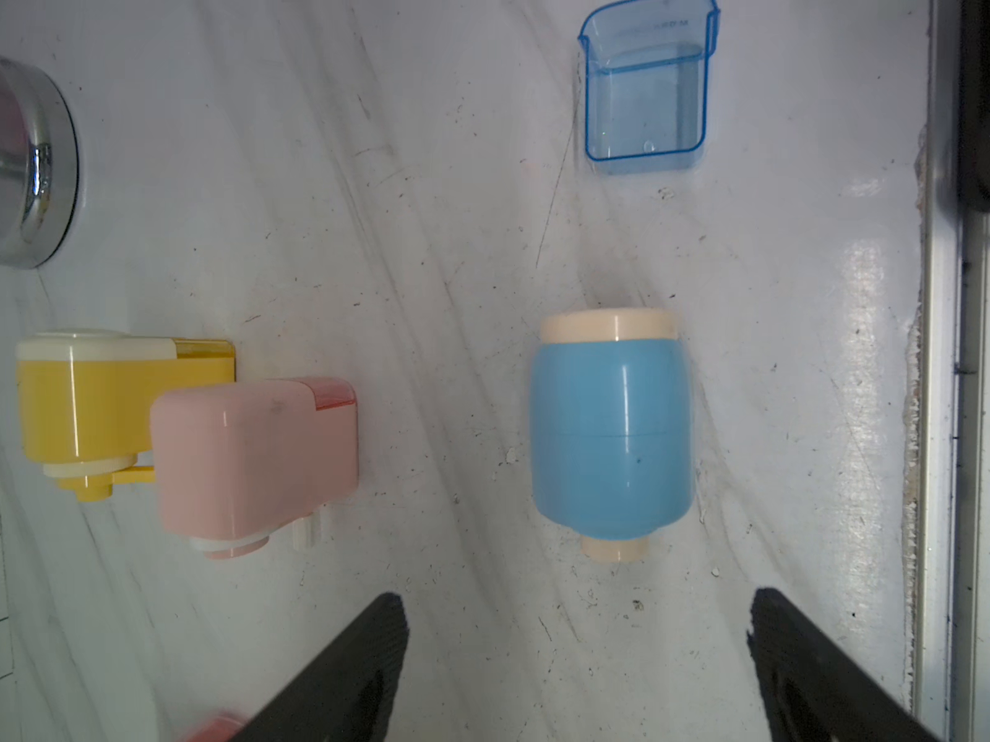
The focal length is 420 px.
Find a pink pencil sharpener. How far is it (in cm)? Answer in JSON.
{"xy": [258, 444], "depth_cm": 19.0}
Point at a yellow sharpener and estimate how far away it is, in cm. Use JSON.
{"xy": [93, 377], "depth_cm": 21.1}
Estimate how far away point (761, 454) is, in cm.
18.7
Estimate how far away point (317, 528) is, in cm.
25.9
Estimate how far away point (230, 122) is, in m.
0.25
